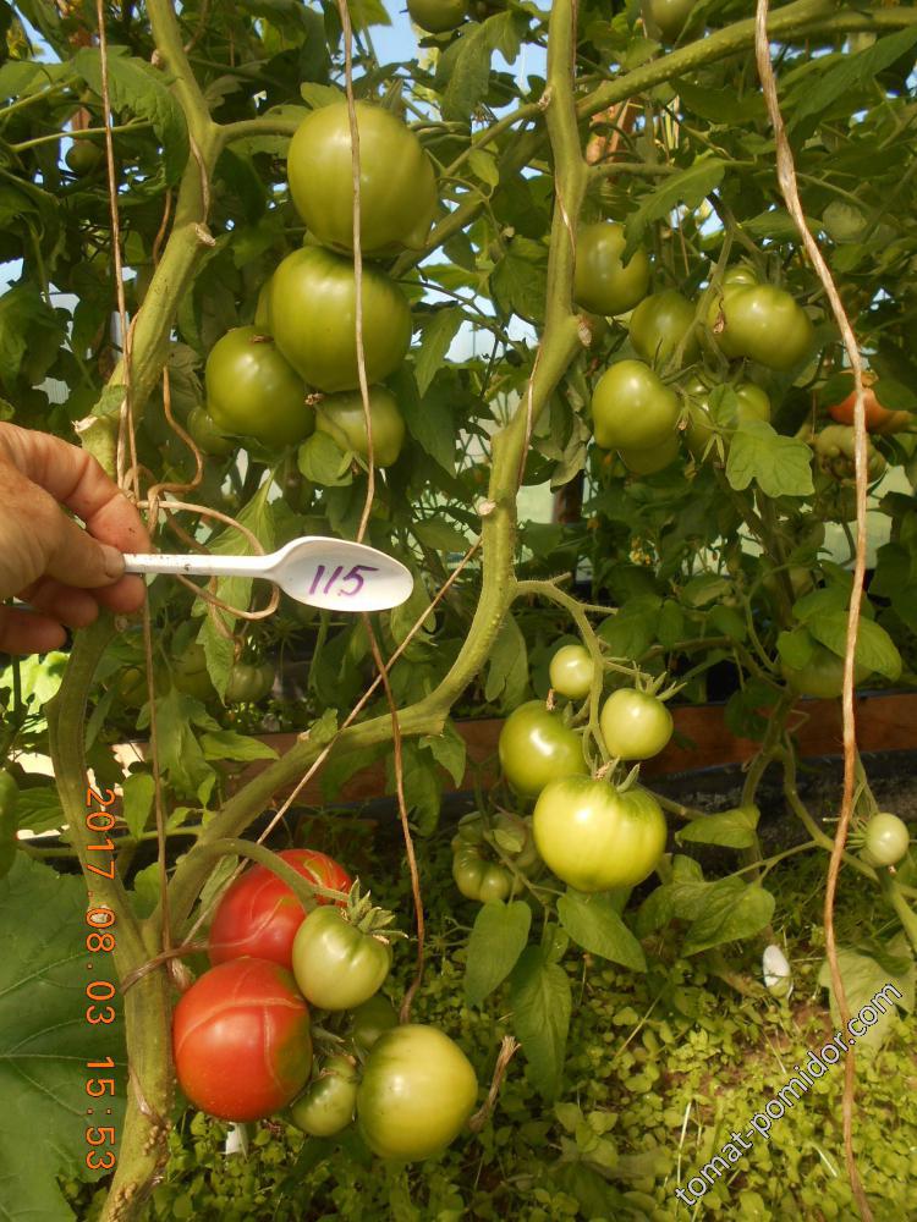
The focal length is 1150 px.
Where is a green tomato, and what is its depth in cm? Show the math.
Location: (378, 180)
Opposite edges: (302, 121), (424, 241)
Size in the image = sqrt((424 - 302)^2 + (241 - 121)^2) = 171 px
True size ≈ 9.3 cm
Distance = focal length * true size / size in the image = 1150 * 9.3 / 171 = 62.5 cm
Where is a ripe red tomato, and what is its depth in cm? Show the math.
Location: (242, 1040)
Opposite edges: (235, 1119), (250, 958)
Size in the image = sqrt((250 - 235)^2 + (1119 - 958)^2) = 162 px
True size ≈ 8.4 cm
Distance = focal length * true size / size in the image = 1150 * 8.4 / 162 = 59.6 cm
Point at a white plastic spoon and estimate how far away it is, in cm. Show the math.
Location: (303, 572)
Opposite edges: (125, 557), (411, 582)
Size in the image = sqrt((411 - 125)^2 + (582 - 557)^2) = 287 px
True size ≈ 15.0 cm
Distance = focal length * true size / size in the image = 1150 * 15.0 / 287 = 60.1 cm
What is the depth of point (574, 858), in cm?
69.5
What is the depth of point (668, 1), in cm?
80.5
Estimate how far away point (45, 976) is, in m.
0.760
